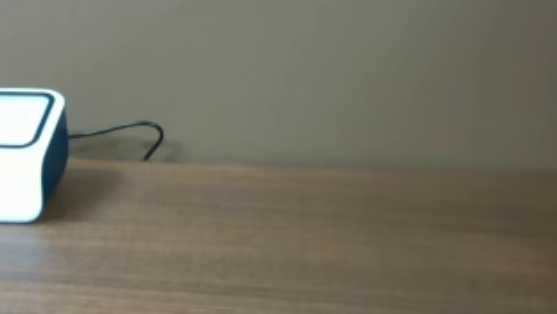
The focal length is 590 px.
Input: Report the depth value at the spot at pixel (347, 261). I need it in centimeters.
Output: 47.0 cm.
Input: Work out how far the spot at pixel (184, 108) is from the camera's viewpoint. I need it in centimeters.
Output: 61.9 cm.
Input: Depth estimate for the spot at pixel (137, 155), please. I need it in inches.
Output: 25.1 in.
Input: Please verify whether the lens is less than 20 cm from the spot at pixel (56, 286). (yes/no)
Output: No.
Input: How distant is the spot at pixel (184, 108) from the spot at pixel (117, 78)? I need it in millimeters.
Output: 77 mm.
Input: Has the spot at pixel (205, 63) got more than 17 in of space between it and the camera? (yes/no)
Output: Yes.
